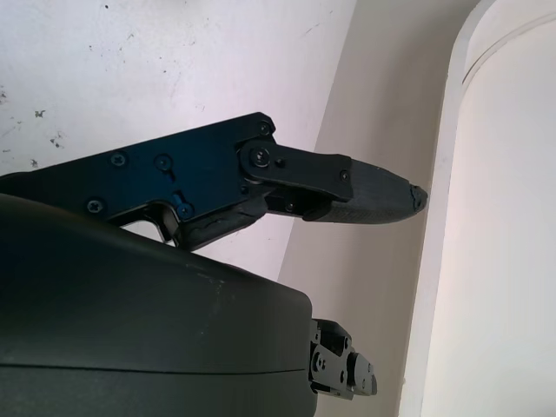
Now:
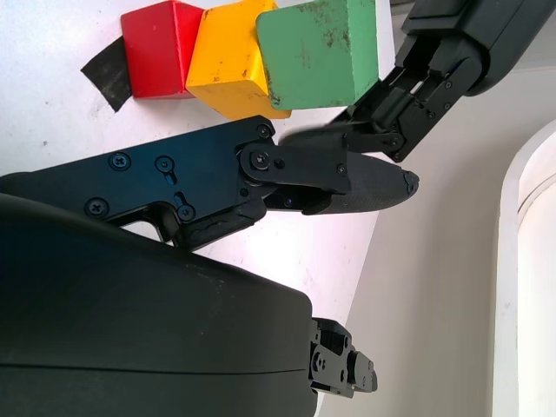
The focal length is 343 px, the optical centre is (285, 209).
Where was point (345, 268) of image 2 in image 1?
[302, 133]
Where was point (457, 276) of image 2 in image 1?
[405, 142]
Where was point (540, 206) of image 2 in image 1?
[486, 71]
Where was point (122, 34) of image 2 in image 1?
out of view
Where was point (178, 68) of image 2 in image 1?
out of view
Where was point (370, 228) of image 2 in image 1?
[325, 95]
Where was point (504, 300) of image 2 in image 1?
[443, 154]
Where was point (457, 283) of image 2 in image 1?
[405, 148]
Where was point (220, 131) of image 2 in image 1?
on the gripper
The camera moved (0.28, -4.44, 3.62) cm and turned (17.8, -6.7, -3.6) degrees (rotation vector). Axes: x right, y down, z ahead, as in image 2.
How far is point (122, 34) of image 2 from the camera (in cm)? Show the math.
Match in image 1: out of view, so can't triangulate
Depth ~ 20.8 cm
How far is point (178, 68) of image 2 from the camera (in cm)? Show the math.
Match in image 1: out of view, so can't triangulate
Depth ~ 19.1 cm
